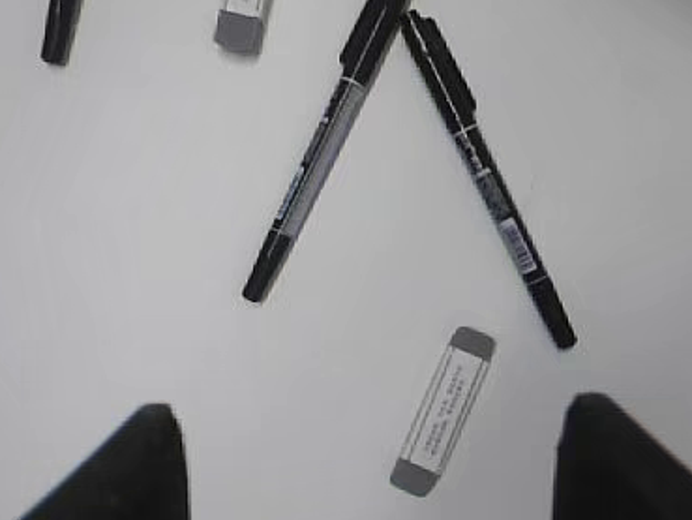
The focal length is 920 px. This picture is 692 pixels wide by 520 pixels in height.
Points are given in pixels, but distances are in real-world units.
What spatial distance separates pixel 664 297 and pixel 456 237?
83mm

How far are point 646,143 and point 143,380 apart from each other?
0.213 metres

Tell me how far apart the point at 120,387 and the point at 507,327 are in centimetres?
14.8

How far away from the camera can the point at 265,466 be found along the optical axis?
1.145 ft

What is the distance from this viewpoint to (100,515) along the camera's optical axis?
89 mm

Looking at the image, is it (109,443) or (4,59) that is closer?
(109,443)

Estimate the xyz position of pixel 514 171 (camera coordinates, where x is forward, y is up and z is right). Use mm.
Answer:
(353, 34, 65)

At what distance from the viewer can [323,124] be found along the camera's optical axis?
0.346m

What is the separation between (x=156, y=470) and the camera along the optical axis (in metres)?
0.105

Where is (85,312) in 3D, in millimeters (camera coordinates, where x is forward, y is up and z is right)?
(352, -20, -98)

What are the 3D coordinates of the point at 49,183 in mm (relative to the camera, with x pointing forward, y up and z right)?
(355, 29, -112)

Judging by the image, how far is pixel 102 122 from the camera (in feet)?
1.166

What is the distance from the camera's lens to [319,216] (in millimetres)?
353

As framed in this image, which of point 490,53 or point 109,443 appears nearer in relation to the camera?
point 109,443

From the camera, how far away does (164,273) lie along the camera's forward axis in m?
0.353

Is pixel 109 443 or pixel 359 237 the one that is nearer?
pixel 109 443

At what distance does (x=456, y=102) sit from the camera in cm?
34.7

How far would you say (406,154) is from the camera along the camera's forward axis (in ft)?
1.161

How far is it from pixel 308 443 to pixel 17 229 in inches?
5.35

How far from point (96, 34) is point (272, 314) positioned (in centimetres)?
12.6

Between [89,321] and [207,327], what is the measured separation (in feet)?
0.145
